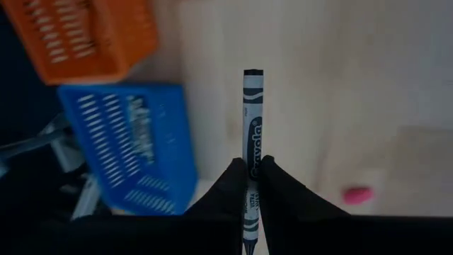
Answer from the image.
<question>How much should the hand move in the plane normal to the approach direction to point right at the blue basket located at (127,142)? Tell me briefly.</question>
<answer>Go 13.5 cm to the left and 6.1 cm down.</answer>
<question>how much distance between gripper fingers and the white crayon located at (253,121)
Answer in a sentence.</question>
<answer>From the end effector fingertips to the white crayon located at (253,121) it is 2.5 cm.</answer>
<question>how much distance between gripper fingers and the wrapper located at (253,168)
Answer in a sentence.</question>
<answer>From the end effector fingertips to the wrapper located at (253,168) it is 1.0 cm.</answer>
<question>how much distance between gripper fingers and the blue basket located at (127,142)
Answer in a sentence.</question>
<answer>From the end effector fingertips to the blue basket located at (127,142) it is 22.3 cm.</answer>
